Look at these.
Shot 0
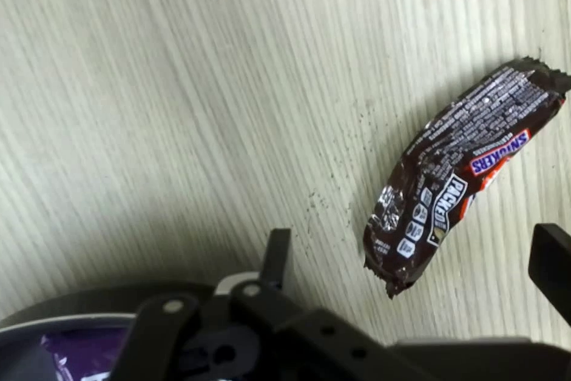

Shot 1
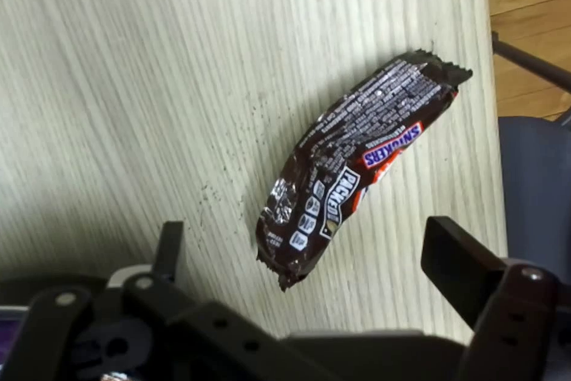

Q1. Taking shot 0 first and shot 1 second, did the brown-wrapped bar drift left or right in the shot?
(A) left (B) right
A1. (A) left

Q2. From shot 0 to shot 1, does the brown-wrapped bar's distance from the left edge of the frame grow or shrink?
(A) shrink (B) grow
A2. (A) shrink

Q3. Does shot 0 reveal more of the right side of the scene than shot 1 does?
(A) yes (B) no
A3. (B) no

